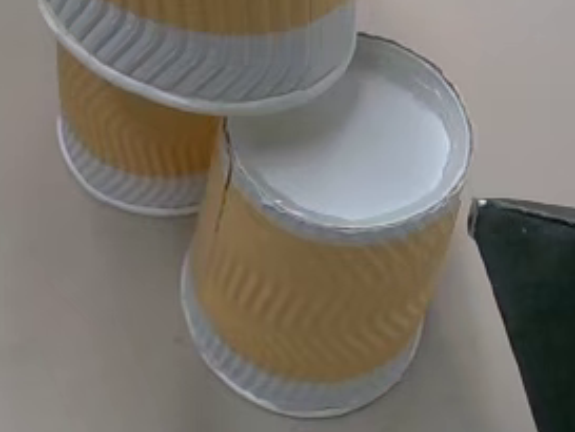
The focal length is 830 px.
The camera is separated from the spot at (85, 197) by twenty-seven centimetres.
The range from the camera to the spot at (264, 138) is eighteen centimetres.
The camera depth at the spot at (83, 397) is twenty-three centimetres.
